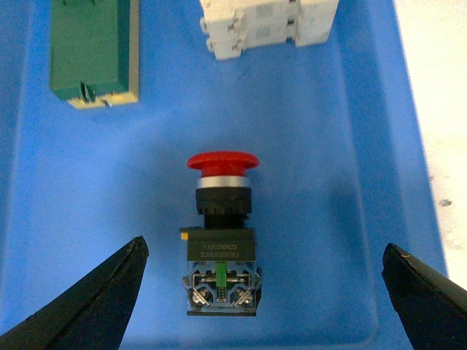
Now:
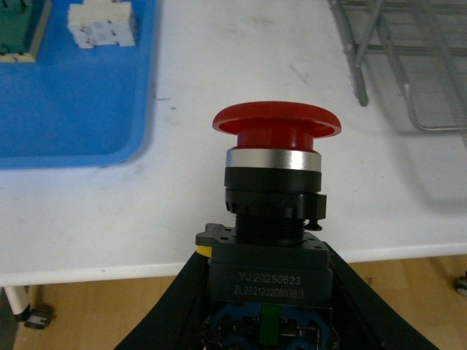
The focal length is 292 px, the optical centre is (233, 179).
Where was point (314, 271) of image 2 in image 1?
on the gripper
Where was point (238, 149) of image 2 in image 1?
moved
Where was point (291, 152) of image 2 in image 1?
moved
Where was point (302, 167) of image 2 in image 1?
moved
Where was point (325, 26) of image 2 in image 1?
out of view
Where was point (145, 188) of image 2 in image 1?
out of view
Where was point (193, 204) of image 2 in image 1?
out of view
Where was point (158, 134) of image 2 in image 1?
hidden
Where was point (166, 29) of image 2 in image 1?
out of view
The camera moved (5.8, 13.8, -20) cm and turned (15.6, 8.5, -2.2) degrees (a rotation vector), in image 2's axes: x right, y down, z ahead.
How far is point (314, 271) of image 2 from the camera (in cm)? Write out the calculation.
Match in image 1: it moves with the camera, so can't triangulate
Estimated depth ≈ 7.2 cm
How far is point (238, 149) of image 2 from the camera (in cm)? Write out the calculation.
Match in image 1: it moved, so can't triangulate
Estimated depth ≈ 8.1 cm
